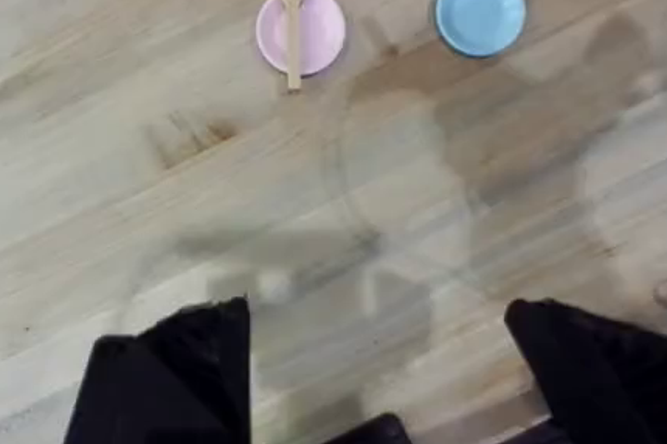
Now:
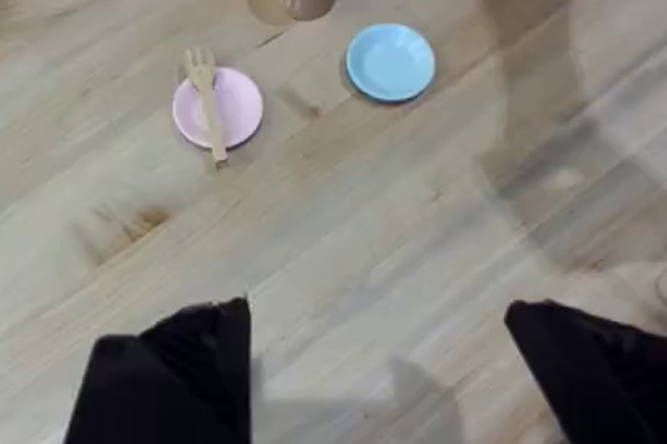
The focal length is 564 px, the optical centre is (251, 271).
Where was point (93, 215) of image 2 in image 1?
[166, 119]
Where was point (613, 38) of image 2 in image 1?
out of view
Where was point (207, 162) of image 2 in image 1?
[280, 85]
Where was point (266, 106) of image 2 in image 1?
[347, 36]
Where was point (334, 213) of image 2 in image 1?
[388, 158]
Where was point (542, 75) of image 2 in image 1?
[625, 52]
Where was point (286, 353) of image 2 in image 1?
[316, 279]
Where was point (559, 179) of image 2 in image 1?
[606, 163]
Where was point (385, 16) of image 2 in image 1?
out of view
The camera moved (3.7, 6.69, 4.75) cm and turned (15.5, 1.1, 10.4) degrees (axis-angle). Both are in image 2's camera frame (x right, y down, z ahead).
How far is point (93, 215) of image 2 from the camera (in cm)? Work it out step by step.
Same point in image 1: (166, 119)
Lens distortion: small
Corrected for the turn = (166, 119) rotated by (-15.5, -1.1, -10.4) degrees = (146, 292)
Parallax in y = 292 - 215 = 77 px
Pixels from centre = 292 - 271 = 21 px
Depth = (focal length * move down - pixels from centre * move ahead) / parallax = (564 * 6.69 - 21 * 4.75) / 77 = (3773.16 - 99.75) / 77 = 3673.41 / 77 = 47.7 cm
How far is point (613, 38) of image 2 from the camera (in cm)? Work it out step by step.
Same point in image 1: out of view, so can't triangulate
Estimated depth ≈ 52.6 cm
